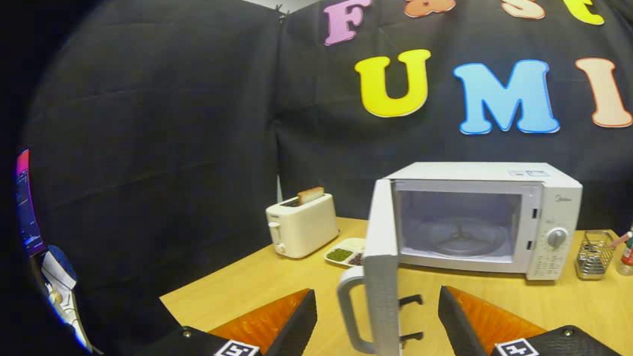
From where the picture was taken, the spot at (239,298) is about 526 mm away.
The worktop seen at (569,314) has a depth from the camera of 181 mm.
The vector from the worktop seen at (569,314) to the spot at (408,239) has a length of 438 mm.
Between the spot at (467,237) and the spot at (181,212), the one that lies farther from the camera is the spot at (181,212).
